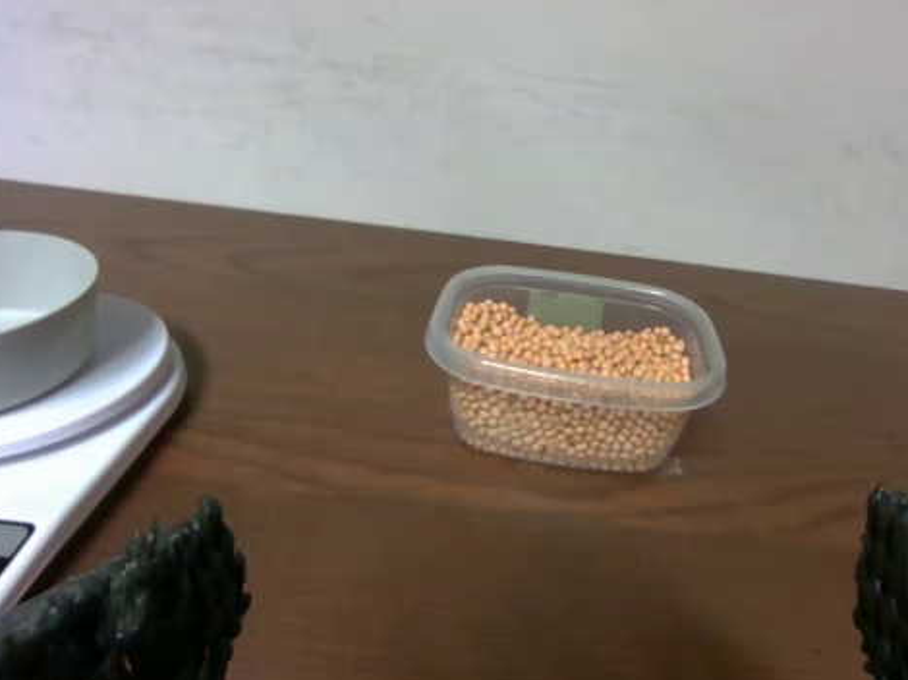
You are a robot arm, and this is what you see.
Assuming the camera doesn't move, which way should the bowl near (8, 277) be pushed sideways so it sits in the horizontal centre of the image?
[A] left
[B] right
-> B
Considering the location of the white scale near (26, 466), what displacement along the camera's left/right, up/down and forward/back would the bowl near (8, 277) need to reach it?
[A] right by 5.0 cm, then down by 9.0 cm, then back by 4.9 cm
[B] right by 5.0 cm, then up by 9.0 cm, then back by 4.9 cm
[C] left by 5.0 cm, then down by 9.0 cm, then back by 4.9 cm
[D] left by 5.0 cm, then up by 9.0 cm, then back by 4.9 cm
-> A
